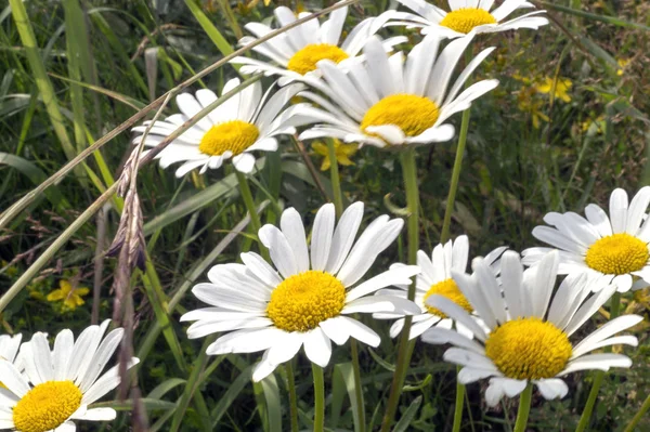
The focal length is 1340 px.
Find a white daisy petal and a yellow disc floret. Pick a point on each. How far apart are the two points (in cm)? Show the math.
White daisy petal: at (596, 363), depth ~ 24.1 cm
Yellow disc floret: at (529, 349), depth ~ 25.2 cm
Offset across the image ~ 1.0 cm
Depth offset = 25.2 - 24.1 = 1.1 cm
Straight-line distance = sqrt(offset across the image**2 + depth offset**2) = sqrt(1.0**2 + 1.1**2) = 1.5 cm
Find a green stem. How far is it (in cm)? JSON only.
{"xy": [455, 178], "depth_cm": 30.5}
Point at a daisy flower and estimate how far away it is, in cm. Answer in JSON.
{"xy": [300, 289], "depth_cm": 28.1}
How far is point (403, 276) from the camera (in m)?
0.264
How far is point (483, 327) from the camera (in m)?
0.260
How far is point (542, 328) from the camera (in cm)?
26.1
